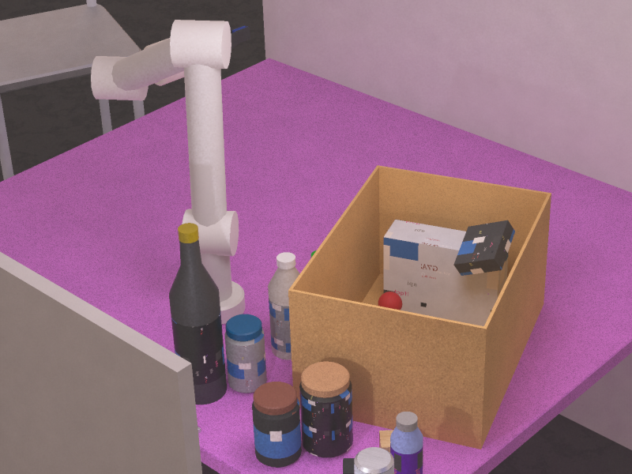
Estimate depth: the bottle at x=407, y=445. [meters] About 1.92 m.
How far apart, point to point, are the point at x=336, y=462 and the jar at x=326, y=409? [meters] About 0.10 m.
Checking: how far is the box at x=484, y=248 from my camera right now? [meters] About 2.17 m.
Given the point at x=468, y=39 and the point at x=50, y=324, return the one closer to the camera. The point at x=50, y=324.
